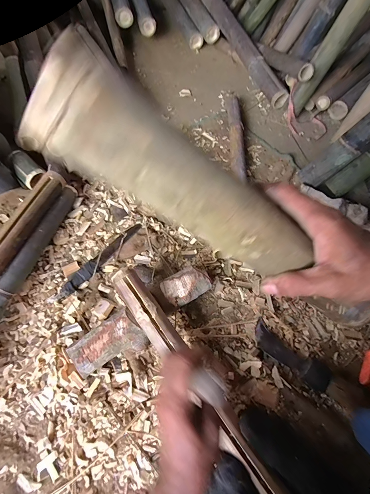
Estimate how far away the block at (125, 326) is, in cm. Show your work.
Edges: (77, 371), (204, 272)
Actual span ~ 35.5 cm
Apparent span = sqrt((204 - 77)**2 + (371 - 272)**2) = 161 px
Focal length ~ 260 px
Depth = focal length * actual span / apparent span = 260 * 35.5 / 161 = 57.3 cm
